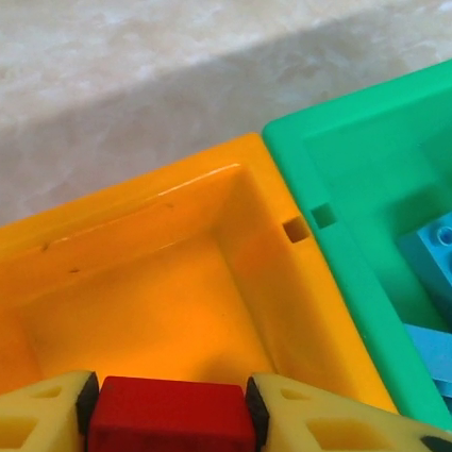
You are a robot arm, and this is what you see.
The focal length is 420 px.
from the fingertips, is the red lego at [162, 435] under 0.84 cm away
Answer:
Nope.
